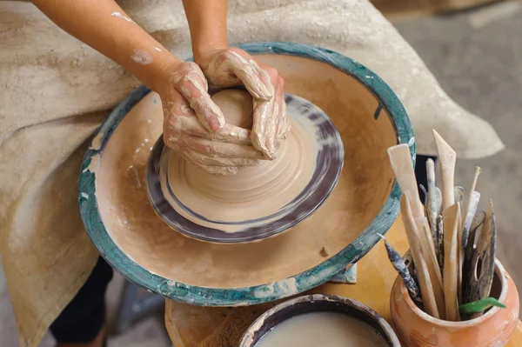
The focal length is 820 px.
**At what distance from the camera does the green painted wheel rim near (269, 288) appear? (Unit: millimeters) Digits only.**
1020

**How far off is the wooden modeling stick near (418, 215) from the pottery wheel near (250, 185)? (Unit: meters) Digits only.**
0.280

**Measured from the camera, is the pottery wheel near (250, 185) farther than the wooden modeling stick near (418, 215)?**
yep

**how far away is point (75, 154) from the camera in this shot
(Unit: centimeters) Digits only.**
133.1

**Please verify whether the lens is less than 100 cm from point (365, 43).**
nope

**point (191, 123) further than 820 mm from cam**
yep

